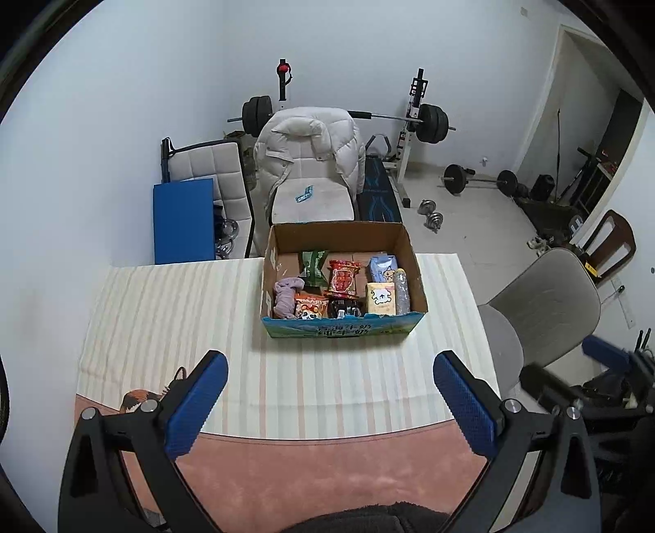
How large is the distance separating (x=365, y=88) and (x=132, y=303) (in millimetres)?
2013

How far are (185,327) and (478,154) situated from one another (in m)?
2.727

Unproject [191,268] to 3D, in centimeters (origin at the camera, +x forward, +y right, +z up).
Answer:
(64.5, -38.8, 2.4)

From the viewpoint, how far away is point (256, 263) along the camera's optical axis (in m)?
0.660

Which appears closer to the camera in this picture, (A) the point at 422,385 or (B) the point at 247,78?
(A) the point at 422,385

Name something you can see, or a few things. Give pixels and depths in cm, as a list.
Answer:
- red snack packet [344, 278]: 60.0 cm
- mauve cloth [285, 297]: 55.0 cm
- open cardboard box [282, 236]: 61.9 cm
- pink mat [327, 471]: 38.8 cm
- green packet [312, 267]: 58.2 cm
- yellow tissue pack [381, 298]: 53.0 cm

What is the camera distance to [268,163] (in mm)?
1260

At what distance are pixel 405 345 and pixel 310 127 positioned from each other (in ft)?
3.705

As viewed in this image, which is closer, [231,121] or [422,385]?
[422,385]

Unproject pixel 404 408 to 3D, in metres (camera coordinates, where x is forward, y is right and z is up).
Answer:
(0.463, 0.162, -0.276)

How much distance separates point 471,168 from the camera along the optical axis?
213.3 cm

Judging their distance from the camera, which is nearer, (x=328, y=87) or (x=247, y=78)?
(x=247, y=78)

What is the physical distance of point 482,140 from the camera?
1.837 metres

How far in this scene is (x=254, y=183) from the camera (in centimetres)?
188.3

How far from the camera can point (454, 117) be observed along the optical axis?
169.6 cm

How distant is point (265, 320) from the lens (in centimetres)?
45.6

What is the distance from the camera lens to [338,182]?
1351mm

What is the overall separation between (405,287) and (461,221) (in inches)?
65.70
